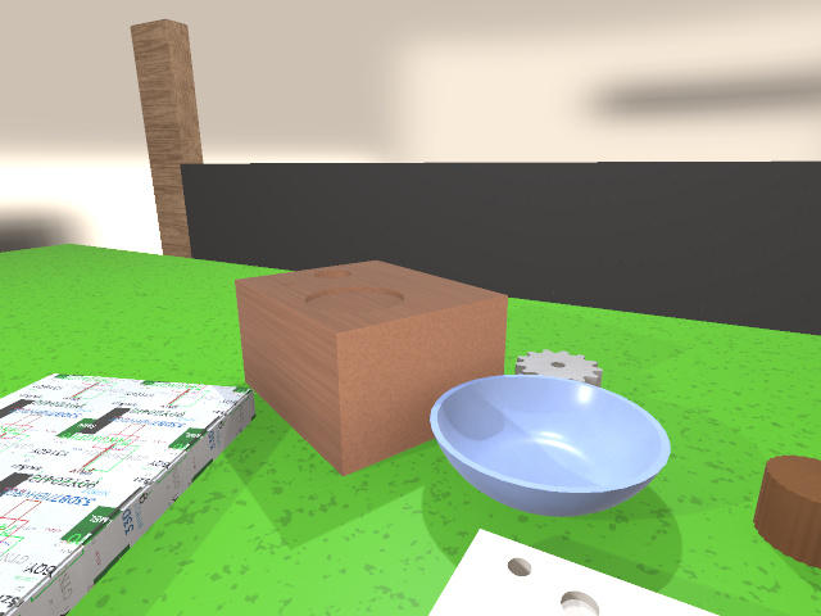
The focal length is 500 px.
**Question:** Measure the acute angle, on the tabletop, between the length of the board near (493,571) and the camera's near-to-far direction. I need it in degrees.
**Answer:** 61

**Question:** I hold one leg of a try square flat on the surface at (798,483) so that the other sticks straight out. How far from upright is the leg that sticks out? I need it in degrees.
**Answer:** 0

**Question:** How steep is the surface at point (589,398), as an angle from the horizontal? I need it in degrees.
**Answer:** 66

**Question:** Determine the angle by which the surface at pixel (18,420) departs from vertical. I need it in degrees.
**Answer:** 90

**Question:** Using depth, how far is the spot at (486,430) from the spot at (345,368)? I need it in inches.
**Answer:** 3.1

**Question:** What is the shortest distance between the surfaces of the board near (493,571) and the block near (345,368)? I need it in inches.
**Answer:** 2.8

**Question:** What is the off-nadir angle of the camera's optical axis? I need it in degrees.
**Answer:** 74

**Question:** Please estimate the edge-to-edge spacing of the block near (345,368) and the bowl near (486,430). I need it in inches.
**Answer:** 0.2

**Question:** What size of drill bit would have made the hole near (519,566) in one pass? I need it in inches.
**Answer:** 0.3

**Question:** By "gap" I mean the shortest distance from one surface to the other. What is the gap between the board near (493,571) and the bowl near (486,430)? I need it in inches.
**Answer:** 0.6

